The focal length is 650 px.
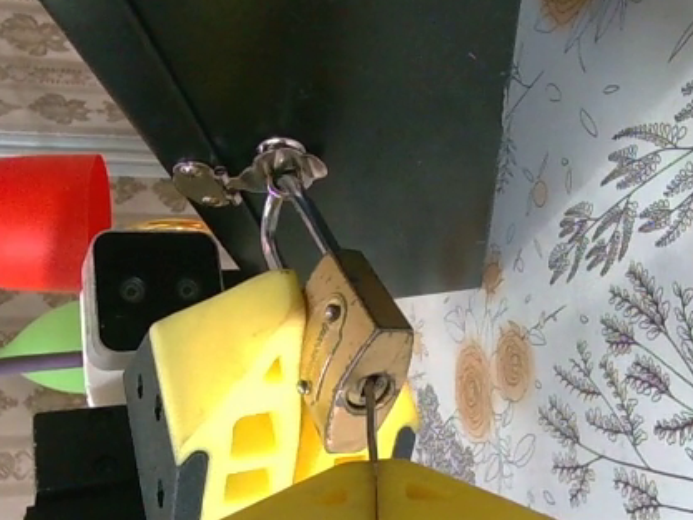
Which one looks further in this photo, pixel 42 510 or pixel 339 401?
pixel 42 510

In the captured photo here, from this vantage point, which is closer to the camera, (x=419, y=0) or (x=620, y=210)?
(x=419, y=0)

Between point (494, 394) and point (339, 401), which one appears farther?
point (494, 394)

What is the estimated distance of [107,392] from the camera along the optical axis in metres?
0.210

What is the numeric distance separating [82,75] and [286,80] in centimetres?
69.0

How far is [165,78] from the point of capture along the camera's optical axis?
13.0 cm

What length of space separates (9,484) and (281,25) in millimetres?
792

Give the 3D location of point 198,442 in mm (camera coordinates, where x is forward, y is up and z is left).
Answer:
(125, -35, 28)

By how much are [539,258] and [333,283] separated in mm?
123

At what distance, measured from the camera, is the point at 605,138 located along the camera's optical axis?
0.183 metres

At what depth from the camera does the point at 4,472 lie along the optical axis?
75.6 cm

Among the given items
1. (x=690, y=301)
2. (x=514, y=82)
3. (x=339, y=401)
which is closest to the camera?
(x=339, y=401)

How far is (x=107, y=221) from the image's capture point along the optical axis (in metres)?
0.404

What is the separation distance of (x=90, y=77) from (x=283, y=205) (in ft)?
2.187

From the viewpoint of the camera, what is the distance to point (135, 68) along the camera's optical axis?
127 mm

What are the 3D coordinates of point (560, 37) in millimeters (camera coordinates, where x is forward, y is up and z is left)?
(207, 73, -70)

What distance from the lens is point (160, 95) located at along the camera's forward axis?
0.134m

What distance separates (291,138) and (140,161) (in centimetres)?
77.7

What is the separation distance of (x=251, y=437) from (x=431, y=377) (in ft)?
0.696

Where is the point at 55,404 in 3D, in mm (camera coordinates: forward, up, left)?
(788, -173, 348)

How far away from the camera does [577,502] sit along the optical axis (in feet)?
0.647

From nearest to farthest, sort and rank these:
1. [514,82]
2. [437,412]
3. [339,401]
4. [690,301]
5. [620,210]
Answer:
[339,401], [690,301], [620,210], [514,82], [437,412]

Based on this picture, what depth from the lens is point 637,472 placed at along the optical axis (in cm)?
16.9
